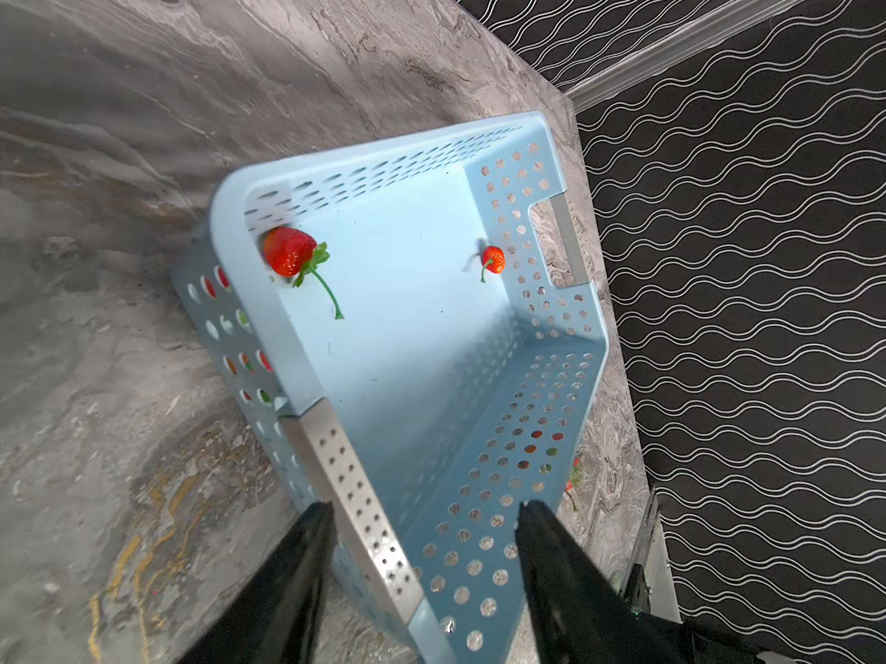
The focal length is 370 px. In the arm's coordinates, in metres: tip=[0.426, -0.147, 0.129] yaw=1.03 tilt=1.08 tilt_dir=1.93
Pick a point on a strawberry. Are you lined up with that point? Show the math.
Strawberry: at (292, 252)
Where the gripper would land if it went straight down: (353, 510)
Error right in the image ≈ 0.005 m (measured parallel to the ground, though from here the point appears left of the landing spot)
Error up in the image ≈ 0.104 m
Image right, in the arm's axes = (cos(yaw), sin(yaw)) = (cos(1.03), sin(1.03)) = (0.515, 0.857)
Image up, in the arm's axes = (-sin(yaw), cos(yaw)) = (-0.857, 0.515)
Move = error right × image right + error up × image up = 0.005 × (0.515, 0.857) + 0.104 × (-0.857, 0.515) = (-0.087, 0.058) m
Goal = tip + move = (0.426, -0.147) + (-0.087, 0.058) = (0.339, -0.089) m
Distance to move = √((-0.087)² + 0.058²) = 0.105 m
Lined up (within 0.02 m)? 0.105 ≥ 0.02, so no
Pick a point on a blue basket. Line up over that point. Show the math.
Blue basket: at (455, 372)
Where the gripper would land if it went straight down: (353, 510)
Error right in the image ≈ 0.161 m
Error up in the image ≈ 0.066 m
Image right, in the arm's axes = (cos(yaw), sin(yaw)) = (cos(1.03), sin(1.03)) = (0.515, 0.857)
Image up, in the arm's axes = (-sin(yaw), cos(yaw)) = (-0.857, 0.515)
Move = error right × image right + error up × image up = 0.161 × (0.515, 0.857) + 0.066 × (-0.857, 0.515) = (0.026, 0.172) m
Goal = tip + move = (0.426, -0.147) + (0.026, 0.172) = (0.452, 0.025) m
Distance to move = √(0.026² + 0.172²) = 0.174 m
Lined up already (within 0.02 m)? 0.174 ≥ 0.02, so no
